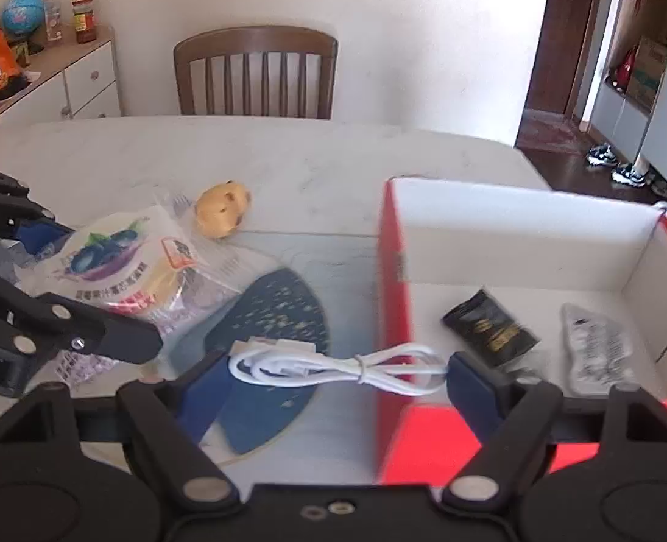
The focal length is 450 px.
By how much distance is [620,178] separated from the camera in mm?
2108

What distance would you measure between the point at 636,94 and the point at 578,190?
0.776 meters

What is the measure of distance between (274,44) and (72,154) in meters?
0.705

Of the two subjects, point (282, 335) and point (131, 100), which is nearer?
point (282, 335)

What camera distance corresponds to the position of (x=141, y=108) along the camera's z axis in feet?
4.129

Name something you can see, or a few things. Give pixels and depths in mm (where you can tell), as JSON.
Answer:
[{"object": "black sachet", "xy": [487, 329], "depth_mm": 333}, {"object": "box", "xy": [645, 252], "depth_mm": 364}, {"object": "dark blue fan-shaped mat", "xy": [273, 316], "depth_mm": 373}, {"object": "silver packet", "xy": [593, 348], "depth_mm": 334}, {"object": "coiled white USB cable", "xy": [340, 367]}]

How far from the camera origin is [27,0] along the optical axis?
35.43 inches

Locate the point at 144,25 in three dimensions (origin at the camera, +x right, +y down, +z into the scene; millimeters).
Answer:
(-549, -698, 1087)

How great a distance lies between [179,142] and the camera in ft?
1.990

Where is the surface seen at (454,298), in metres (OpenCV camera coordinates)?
(0.107, 0.025, 0.393)

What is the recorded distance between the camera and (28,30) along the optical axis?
3.153 ft

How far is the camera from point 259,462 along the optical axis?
27.8cm

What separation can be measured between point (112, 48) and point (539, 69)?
2605 mm

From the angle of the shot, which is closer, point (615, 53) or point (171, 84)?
point (171, 84)

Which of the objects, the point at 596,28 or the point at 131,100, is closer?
the point at 131,100

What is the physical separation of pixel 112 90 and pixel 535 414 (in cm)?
140.4

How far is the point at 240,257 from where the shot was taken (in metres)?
0.427

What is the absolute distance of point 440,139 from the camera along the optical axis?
25.22 inches
